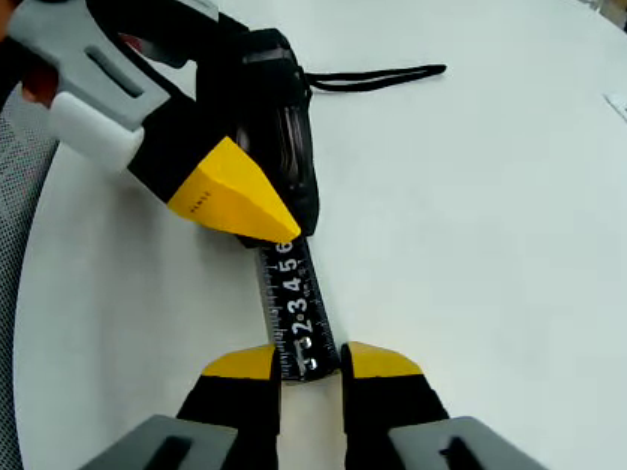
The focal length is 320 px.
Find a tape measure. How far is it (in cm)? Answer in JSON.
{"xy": [298, 324], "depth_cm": 11.7}
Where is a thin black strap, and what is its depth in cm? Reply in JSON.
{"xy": [371, 80], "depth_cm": 23.5}
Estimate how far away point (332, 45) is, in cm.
27.5
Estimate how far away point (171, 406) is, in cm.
10.7
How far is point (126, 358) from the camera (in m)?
0.120
